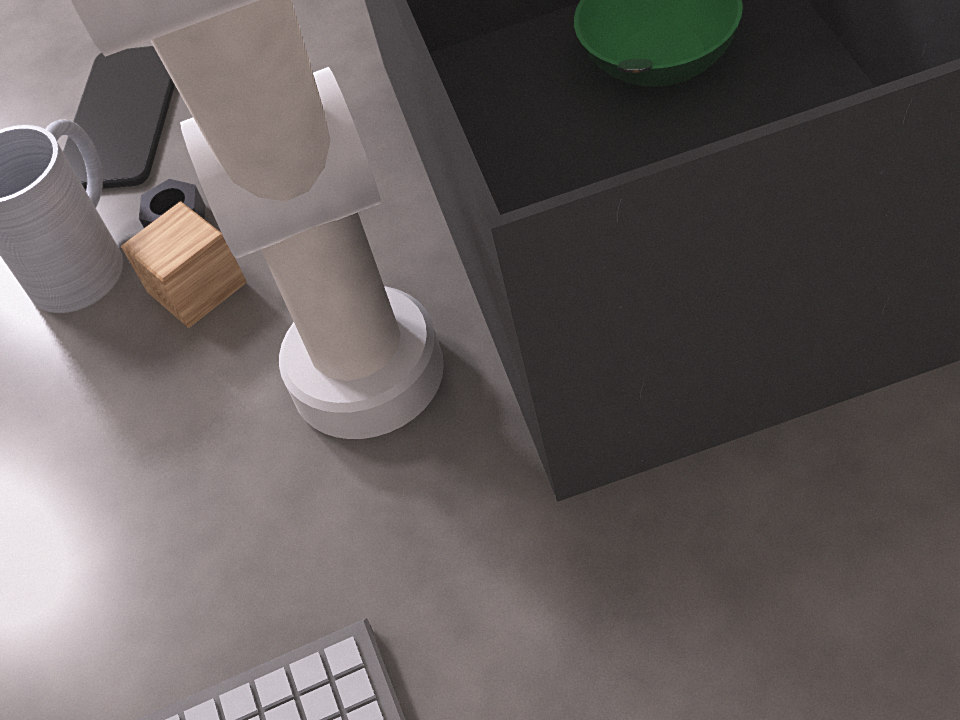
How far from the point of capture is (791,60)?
2.921ft

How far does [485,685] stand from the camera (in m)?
0.660

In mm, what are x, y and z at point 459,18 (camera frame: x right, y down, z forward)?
(-15, -245, 946)

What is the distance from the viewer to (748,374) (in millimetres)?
678

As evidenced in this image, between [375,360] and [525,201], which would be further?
[525,201]

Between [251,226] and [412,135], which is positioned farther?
[412,135]

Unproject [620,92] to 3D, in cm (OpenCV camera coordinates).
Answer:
(9.6, -18.3, 90.0)

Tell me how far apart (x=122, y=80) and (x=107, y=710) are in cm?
50.6

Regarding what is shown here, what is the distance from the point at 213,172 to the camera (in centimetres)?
61.3

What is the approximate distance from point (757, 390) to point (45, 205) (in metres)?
0.440

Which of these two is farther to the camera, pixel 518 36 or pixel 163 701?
pixel 518 36

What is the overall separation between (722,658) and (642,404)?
0.432 ft

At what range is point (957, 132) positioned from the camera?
1.915 ft

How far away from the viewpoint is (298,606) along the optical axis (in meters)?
0.706

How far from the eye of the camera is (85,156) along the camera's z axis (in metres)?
0.881

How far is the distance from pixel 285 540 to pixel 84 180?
1.146 feet

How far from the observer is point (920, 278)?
0.659m
